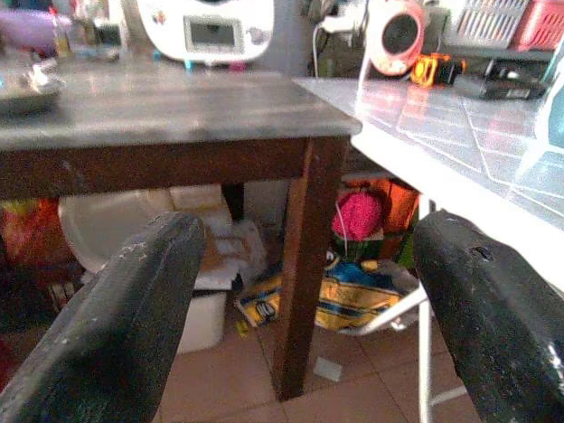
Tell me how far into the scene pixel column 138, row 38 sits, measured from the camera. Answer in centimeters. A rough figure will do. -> 92
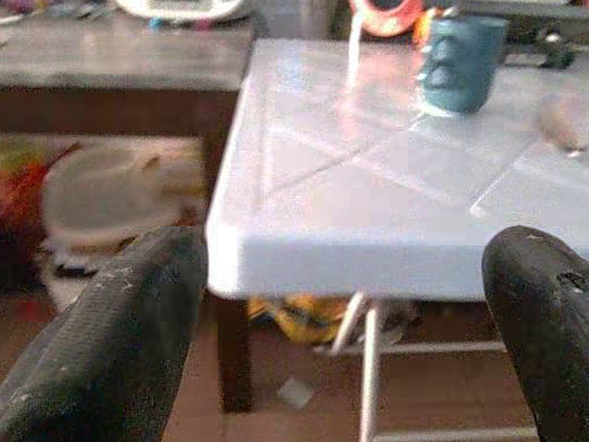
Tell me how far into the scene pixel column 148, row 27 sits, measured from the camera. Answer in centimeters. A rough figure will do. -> 91
